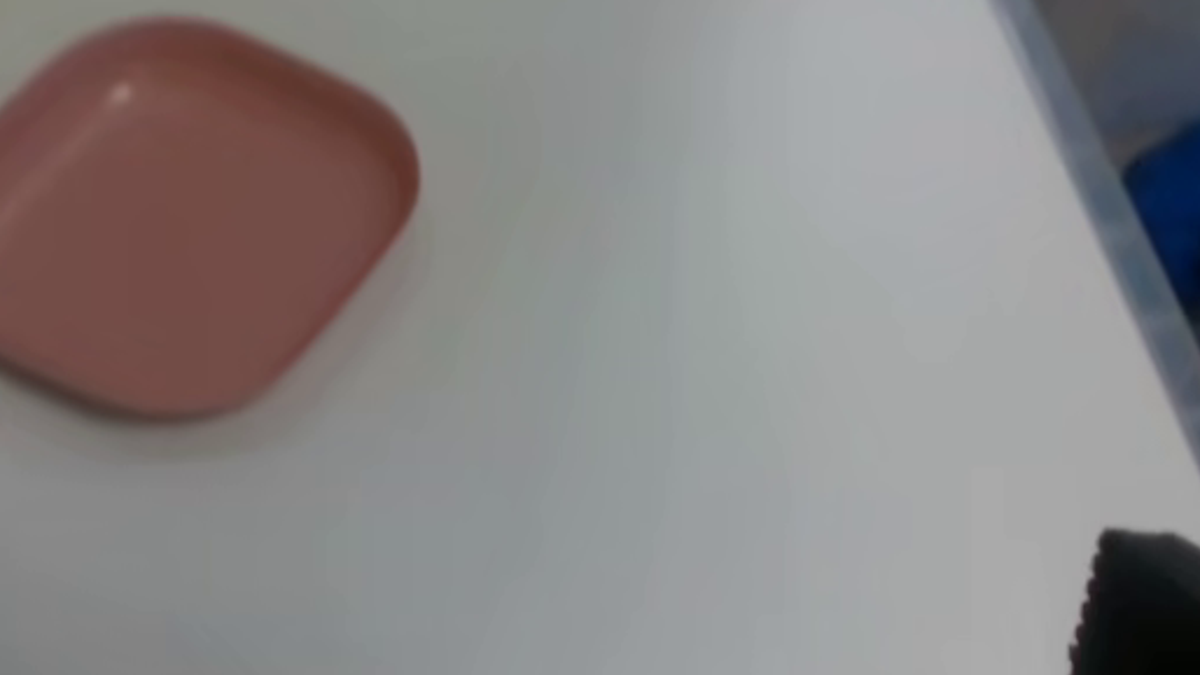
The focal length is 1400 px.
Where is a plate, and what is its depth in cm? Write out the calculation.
Location: (164, 246)
Edge pixels: (27, 374), (291, 56)
Size in pixels = sqrt((291 - 27)**2 + (374 - 56)**2) = 413 px
True size ~ 13.3 cm
Depth = focal length * true size / size in pixels = 1400 * 13.3 / 413 = 45.1 cm
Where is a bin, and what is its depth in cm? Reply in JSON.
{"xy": [1096, 24], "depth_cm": 63.3}
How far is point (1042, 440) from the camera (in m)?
0.41
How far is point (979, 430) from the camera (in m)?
0.41
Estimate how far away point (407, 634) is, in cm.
37.6
